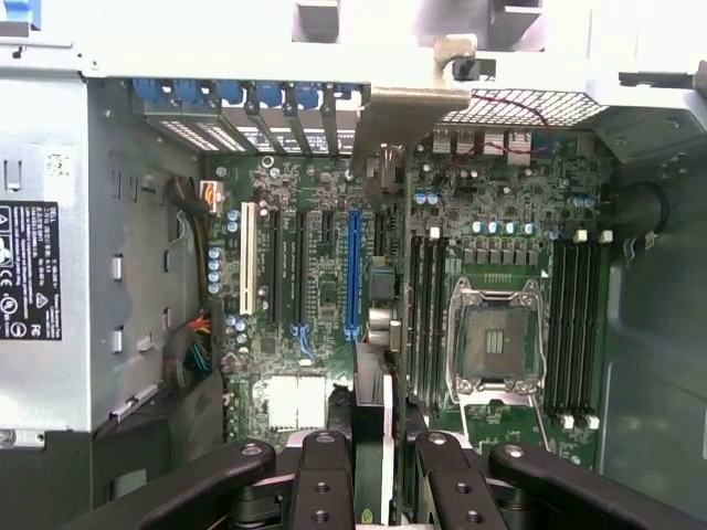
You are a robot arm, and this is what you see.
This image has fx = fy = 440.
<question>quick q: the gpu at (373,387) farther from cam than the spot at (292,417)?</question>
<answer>No.</answer>
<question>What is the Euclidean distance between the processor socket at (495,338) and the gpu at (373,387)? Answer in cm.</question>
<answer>24.2</answer>
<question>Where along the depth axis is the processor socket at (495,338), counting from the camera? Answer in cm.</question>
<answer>34.9</answer>
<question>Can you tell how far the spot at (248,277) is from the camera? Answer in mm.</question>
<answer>334</answer>
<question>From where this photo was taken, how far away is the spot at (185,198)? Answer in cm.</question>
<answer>27.7</answer>
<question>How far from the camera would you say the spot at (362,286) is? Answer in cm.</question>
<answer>34.3</answer>
